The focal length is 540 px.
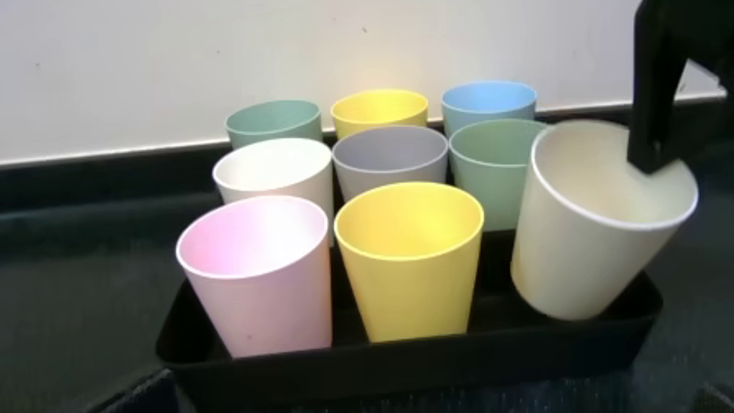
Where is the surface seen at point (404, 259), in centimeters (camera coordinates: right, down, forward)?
(1.6, 2.3, 22.9)

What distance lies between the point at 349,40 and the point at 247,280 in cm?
27.9

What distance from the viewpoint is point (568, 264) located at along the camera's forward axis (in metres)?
0.243

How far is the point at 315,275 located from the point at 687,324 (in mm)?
222

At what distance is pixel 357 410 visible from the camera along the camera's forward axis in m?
0.274

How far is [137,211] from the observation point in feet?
1.581

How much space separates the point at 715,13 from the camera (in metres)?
0.185

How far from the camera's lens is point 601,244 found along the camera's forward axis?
22.7 centimetres

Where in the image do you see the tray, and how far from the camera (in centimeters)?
[380, 369], 26.5 centimeters

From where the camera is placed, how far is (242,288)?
0.239m

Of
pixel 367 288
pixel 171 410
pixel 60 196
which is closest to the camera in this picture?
pixel 171 410

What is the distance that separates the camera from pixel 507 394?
0.888 ft

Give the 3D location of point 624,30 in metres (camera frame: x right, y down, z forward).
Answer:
(0.226, -0.154, 0.462)

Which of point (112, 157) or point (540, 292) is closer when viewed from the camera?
point (540, 292)

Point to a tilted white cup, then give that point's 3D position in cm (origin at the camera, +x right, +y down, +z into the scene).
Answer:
[596,227], at (9.8, 0.9, 22.2)

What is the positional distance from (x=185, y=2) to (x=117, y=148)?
14.2cm

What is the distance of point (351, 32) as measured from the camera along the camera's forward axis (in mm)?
452

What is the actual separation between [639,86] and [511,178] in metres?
0.105

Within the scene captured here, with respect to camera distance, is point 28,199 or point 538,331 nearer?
point 538,331
